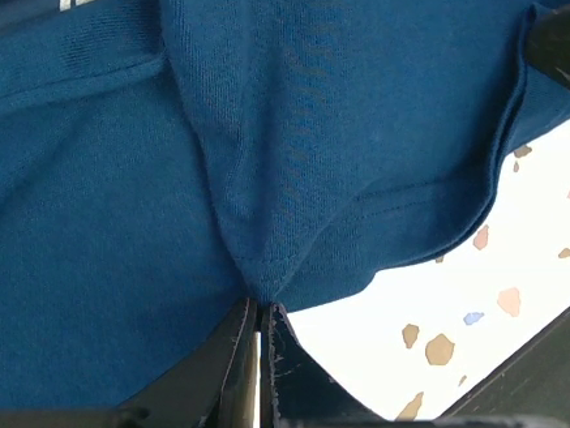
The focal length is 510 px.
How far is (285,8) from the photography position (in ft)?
0.39

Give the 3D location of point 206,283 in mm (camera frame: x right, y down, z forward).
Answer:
(-23, 21, 151)

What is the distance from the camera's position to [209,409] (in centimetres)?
7.3

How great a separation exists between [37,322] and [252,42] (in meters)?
0.09

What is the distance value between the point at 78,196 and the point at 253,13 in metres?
0.06

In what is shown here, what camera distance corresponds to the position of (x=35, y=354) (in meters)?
0.14

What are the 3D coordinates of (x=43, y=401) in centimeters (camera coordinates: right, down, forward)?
(-6.9, 5.3, 14.2)

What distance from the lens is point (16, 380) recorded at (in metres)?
0.14

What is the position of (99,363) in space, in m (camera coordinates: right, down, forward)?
(-0.054, 0.043, 0.146)

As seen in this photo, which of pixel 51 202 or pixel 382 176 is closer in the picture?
pixel 51 202

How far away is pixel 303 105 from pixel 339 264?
1.97 inches

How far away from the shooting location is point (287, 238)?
13.5 cm

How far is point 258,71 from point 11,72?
55mm

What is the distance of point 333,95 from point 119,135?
54 millimetres

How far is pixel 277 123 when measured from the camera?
5.02 inches

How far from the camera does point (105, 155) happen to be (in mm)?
127

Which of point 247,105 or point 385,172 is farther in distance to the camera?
point 385,172

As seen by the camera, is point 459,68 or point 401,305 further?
point 401,305

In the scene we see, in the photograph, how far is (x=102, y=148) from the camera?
127 mm

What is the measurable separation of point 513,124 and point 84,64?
0.13 m

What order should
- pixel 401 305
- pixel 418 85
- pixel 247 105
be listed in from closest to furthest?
pixel 247 105, pixel 418 85, pixel 401 305

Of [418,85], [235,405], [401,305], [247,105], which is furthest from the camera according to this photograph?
[401,305]

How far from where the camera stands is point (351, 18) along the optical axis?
12.7 cm
